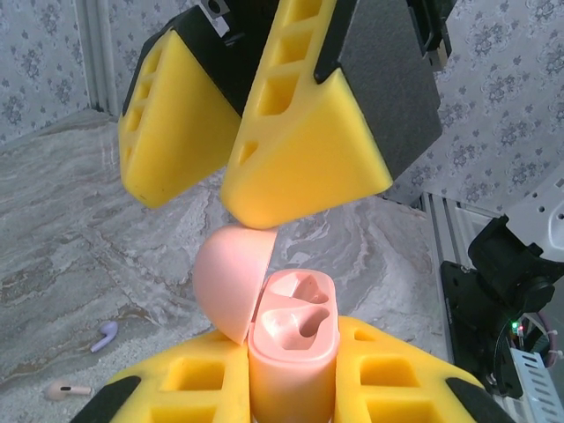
So which is further, the pale pink earbud located at (70, 389) or the charging case? Answer in a sentence.
Of the two, the pale pink earbud located at (70, 389) and the charging case, the farther is the pale pink earbud.
which of the purple earbud located at (104, 336) and the hinged lid does the camera see from farther away
Answer in a sentence.
When the purple earbud located at (104, 336) and the hinged lid are compared by camera distance, the farther is the purple earbud.
What's the span of the hinged lid along its longest direction, in inches? Answer in a sentence.
The overall length of the hinged lid works out to 0.9 inches.
